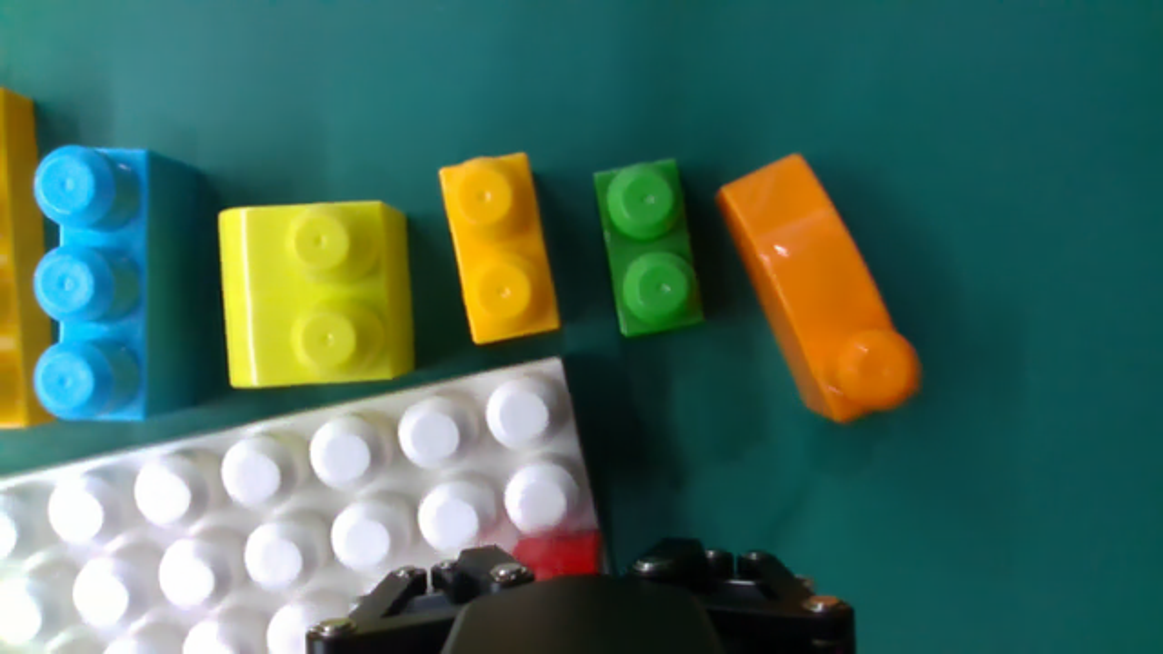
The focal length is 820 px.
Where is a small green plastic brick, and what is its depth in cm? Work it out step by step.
Location: (640, 189)
Edges: (635, 166), (662, 329)
Size in pixels = sqrt((662 - 635)^2 + (329 - 166)^2) = 165 px
True size: about 5.9 cm
Depth = focal length * true size / size in pixels = 820 * 5.9 / 165 = 29.3 cm
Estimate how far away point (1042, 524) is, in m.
0.333
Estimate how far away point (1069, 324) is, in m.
0.328
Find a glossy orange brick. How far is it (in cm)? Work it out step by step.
Location: (854, 364)
Edges: (763, 169), (874, 410)
Size in pixels = sqrt((874 - 763)^2 + (410 - 169)^2) = 265 px
True size: about 9.6 cm
Depth = focal length * true size / size in pixels = 820 * 9.6 / 265 = 29.7 cm
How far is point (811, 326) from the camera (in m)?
0.290
